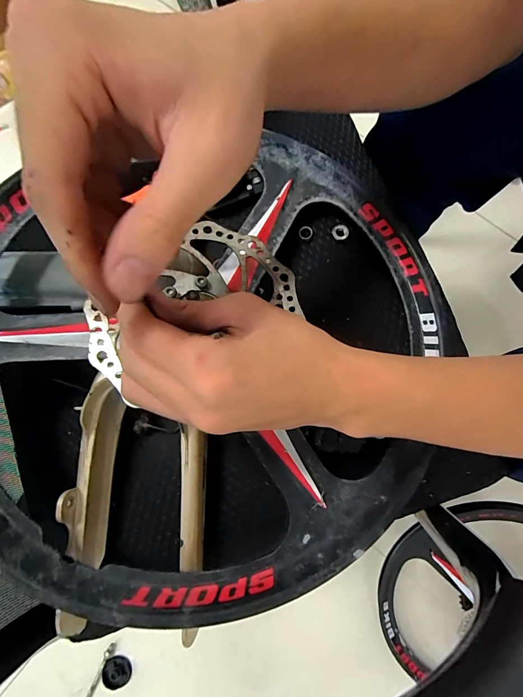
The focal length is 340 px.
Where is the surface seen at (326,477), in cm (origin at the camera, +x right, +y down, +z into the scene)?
(5.3, 10.2, 25.6)

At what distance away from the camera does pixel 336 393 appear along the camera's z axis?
0.584 feet

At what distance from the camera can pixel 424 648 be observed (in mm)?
601

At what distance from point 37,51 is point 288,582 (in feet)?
0.94

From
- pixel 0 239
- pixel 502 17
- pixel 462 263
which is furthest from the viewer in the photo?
pixel 462 263

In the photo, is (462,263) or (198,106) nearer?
(198,106)

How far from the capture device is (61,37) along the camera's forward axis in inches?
4.33

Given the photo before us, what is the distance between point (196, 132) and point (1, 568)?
27.6 cm

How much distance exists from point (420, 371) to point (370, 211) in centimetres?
20.4

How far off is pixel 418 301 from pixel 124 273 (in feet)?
0.86

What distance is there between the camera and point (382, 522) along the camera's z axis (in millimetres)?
240

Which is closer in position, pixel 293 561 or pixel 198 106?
pixel 198 106

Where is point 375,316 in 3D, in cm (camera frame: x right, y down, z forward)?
(12.4, -3.3, 35.0)

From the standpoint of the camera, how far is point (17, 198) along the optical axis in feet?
1.04

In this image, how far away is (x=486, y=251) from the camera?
90.4 centimetres

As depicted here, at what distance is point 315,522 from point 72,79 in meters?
0.27

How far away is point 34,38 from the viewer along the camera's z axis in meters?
0.11

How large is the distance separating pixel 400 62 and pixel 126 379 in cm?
23.0

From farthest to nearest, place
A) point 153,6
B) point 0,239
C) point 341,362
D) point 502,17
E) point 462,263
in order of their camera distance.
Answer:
1. point 153,6
2. point 462,263
3. point 0,239
4. point 502,17
5. point 341,362

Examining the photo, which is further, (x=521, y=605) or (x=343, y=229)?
(x=343, y=229)

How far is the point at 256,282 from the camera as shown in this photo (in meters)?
0.31

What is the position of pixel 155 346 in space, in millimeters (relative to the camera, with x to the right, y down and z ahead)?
(-45, 0, 158)

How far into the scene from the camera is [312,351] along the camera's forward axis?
181 mm
